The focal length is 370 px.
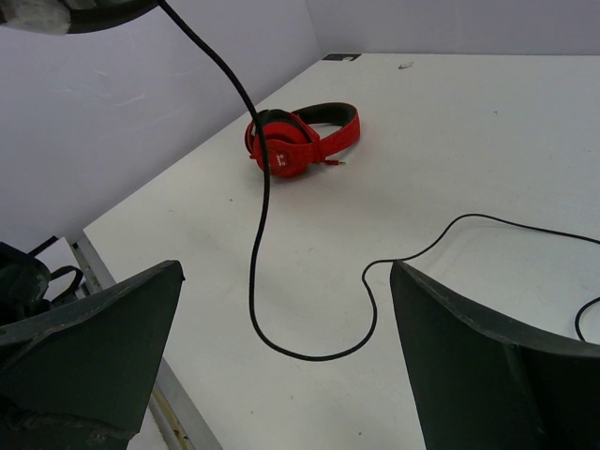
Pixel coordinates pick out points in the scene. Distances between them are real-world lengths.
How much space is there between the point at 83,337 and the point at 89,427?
2.3 cm

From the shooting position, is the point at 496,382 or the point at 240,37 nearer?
the point at 496,382

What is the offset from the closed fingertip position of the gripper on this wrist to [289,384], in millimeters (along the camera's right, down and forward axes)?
(-4, 123, 183)

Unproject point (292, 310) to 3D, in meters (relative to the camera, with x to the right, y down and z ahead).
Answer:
(-0.009, 0.085, 0.391)

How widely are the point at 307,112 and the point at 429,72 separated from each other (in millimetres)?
238

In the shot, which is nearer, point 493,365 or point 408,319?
point 493,365

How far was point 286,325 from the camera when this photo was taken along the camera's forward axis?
379mm

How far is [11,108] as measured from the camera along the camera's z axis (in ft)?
1.94

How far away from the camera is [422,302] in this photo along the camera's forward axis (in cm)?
11.5

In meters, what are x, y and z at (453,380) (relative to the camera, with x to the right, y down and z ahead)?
(0.038, 0.038, 0.092)

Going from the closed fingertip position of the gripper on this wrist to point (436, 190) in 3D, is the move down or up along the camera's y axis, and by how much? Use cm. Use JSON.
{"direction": "up", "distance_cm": 6.5}

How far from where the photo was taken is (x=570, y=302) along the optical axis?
0.977ft

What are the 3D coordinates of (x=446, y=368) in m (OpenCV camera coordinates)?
(0.039, 0.036, 0.096)

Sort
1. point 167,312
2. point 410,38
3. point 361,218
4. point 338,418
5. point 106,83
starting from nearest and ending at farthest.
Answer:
point 167,312 → point 338,418 → point 361,218 → point 106,83 → point 410,38

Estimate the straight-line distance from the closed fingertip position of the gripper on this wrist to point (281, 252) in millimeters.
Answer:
312

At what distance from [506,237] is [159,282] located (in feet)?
1.13

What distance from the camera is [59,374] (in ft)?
0.25

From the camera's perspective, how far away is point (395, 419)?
0.923 ft

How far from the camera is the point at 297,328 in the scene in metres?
0.37

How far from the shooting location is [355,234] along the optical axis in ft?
1.44

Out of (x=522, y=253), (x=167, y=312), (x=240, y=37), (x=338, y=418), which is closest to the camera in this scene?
(x=167, y=312)

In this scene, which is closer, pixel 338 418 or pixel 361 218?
pixel 338 418

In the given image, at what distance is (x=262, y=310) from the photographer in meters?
0.41

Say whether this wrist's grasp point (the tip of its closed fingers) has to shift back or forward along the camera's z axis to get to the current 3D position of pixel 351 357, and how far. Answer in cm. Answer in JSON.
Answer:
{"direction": "forward", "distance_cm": 18.1}

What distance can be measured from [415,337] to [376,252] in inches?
11.44

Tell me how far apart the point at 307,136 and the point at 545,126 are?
0.31m

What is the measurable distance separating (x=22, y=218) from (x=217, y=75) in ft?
1.53
